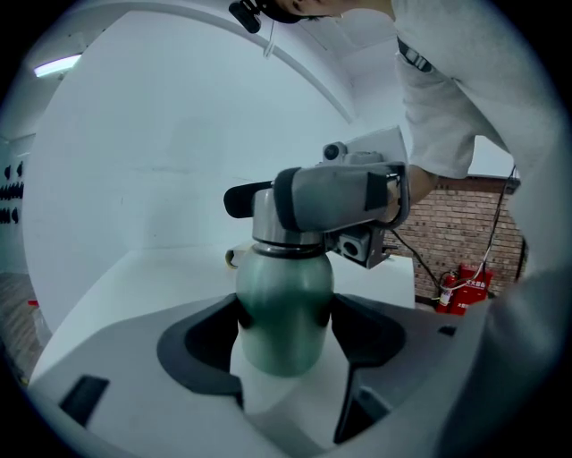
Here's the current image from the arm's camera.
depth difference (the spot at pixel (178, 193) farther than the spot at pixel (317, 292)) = 34.6 cm
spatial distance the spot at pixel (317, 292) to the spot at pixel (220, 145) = 65.5 cm
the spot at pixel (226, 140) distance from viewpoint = 51.1 cm
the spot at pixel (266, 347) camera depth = 7.0 cm
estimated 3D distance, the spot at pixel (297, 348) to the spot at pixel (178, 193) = 57.1 cm
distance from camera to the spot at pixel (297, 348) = 7.0 cm
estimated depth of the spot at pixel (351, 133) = 141.2 cm
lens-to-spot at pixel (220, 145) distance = 49.6 cm
